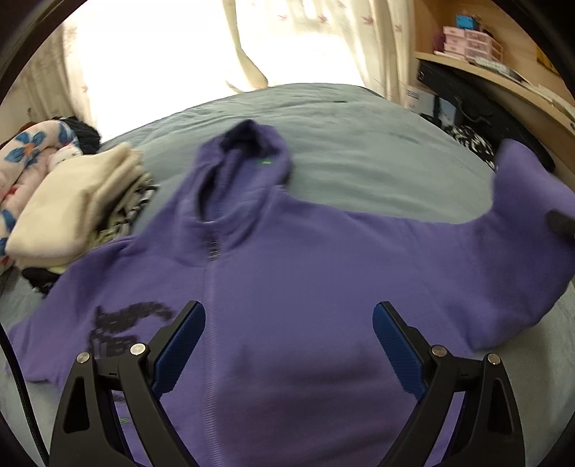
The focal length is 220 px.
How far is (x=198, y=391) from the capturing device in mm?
152

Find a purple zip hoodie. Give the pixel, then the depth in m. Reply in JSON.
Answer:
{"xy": [288, 252], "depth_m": 0.240}

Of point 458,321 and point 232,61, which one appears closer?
point 458,321

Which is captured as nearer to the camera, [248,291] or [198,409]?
[198,409]

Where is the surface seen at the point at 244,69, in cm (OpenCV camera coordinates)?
(-19.3, -79.7, 76.6)

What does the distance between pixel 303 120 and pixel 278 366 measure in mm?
545

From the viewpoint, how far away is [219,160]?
1.086 ft

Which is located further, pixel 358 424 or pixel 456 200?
pixel 456 200

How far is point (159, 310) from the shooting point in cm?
20.1

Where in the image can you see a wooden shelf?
(485, 72)

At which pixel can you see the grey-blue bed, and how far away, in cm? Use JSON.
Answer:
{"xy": [359, 151], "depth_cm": 39.1}

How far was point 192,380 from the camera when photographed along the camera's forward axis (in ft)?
0.52

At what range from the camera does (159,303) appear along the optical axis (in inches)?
8.13

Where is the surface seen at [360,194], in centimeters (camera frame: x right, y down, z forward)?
(10.8, -7.2, 30.7)

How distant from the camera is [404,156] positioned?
0.37 metres

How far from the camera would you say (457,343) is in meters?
0.15

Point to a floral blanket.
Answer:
(29, 151)

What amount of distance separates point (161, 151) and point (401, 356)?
641 mm

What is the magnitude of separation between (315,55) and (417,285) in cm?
107.7

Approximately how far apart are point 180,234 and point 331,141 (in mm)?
347

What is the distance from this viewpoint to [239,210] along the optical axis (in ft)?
0.89
